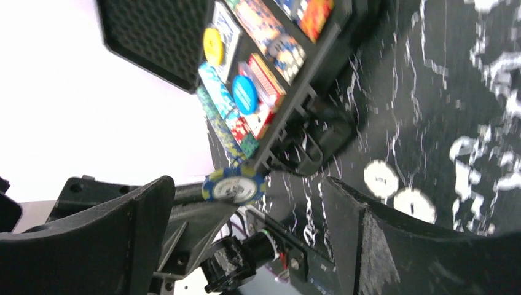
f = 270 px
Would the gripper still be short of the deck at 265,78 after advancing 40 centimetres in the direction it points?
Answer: nope
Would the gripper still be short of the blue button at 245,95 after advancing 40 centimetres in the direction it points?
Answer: nope
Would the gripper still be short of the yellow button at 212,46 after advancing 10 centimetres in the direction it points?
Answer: yep
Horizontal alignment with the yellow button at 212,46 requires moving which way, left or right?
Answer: Should be left.
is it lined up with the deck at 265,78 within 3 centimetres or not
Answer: nope
